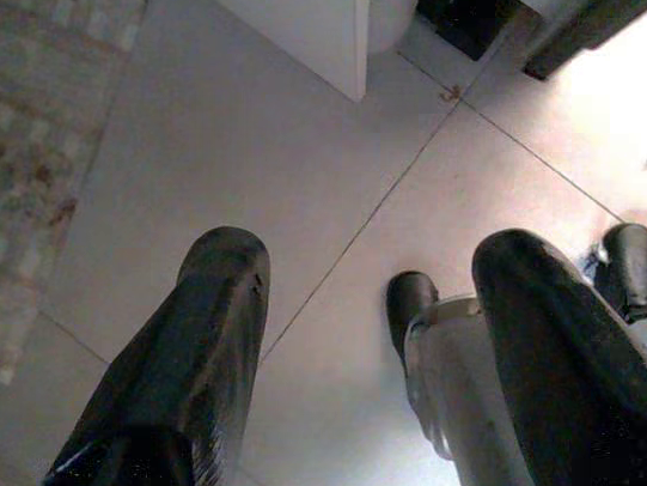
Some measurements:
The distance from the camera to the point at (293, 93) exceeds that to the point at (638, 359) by 558 mm.
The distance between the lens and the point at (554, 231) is 603 mm.
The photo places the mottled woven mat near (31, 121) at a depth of 662 mm.
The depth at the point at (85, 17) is 650 mm.
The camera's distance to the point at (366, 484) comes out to 642 mm.
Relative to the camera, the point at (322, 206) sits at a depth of 626 mm.
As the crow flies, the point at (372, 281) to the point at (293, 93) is 262 mm.
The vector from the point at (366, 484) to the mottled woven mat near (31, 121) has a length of 656 mm.
